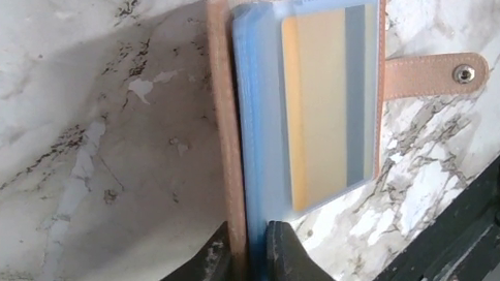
gripper axis vs the wallet at pixel (x=442, y=73): inside 4 centimeters?
nope
In gripper-forward terms, how far away is the wallet at pixel (x=442, y=73) from the tips? No need to be exact.
10 centimeters
